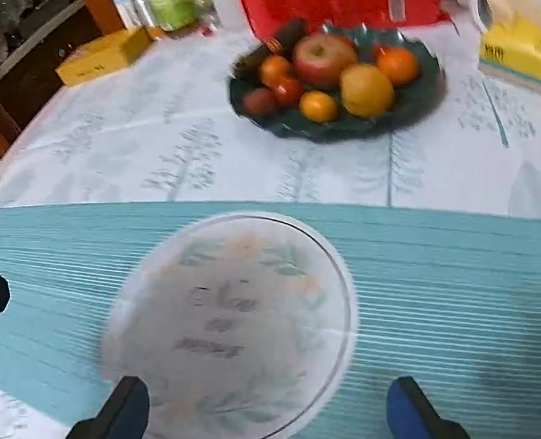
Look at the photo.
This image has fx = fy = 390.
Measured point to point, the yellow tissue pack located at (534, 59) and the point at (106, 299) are 50.2 centimeters apart.
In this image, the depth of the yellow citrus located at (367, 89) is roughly 34.7 centimeters.
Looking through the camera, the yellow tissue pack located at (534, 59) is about 33.2 centimeters away.
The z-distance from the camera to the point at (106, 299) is 32.0 centimeters.
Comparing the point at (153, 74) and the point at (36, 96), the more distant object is the point at (36, 96).
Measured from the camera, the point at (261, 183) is 35.9 centimeters away.
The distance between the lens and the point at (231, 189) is 36.4 centimeters.
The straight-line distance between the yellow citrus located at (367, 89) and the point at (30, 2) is 187.1 centimeters.
